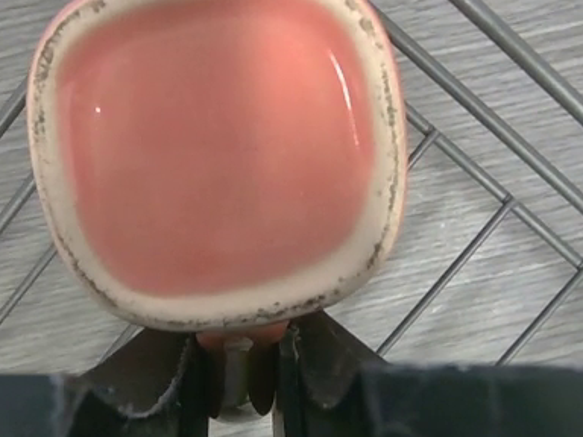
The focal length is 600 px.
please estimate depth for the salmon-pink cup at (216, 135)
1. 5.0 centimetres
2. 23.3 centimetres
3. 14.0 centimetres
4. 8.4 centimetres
4. 8.4 centimetres
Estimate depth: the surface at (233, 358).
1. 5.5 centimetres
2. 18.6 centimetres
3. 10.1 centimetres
3. 10.1 centimetres
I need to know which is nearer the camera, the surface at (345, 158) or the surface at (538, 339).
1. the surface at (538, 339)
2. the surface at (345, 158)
2. the surface at (345, 158)
